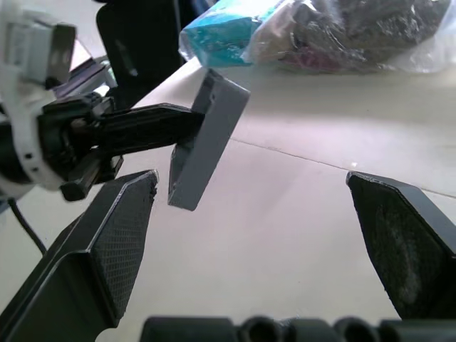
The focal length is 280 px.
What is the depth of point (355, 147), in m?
0.294
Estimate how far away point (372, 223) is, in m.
0.085
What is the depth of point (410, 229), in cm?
6.8
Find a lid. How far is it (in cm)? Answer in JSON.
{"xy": [211, 138], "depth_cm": 17.7}
